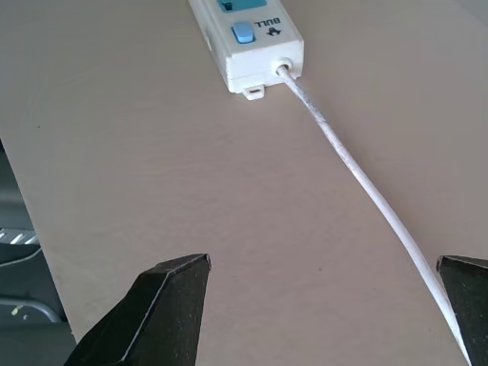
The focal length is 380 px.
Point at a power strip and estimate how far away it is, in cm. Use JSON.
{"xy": [252, 35], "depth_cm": 25.8}
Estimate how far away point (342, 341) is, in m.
0.214
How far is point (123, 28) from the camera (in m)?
0.301
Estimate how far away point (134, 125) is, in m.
0.261
